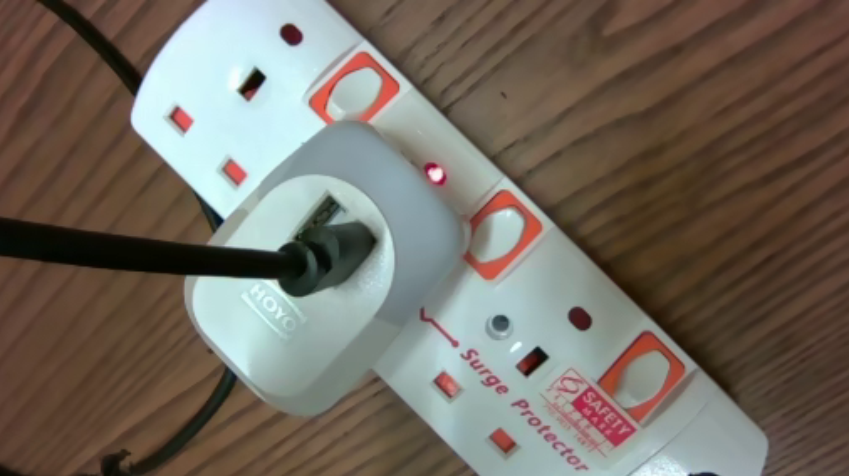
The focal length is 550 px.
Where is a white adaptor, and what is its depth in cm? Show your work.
Pixel: (499, 332)
Edges: (319, 411), (528, 197)
Size in the image = √((528 - 319)² + (411 - 197)²) = 299 px
Physical size ≈ 7.7 cm
Distance = focal length × physical size / size in the image = 550 × 7.7 / 299 = 14.2 cm
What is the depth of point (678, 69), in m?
0.15
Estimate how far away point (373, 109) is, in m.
0.15
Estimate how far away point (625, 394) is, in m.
0.14
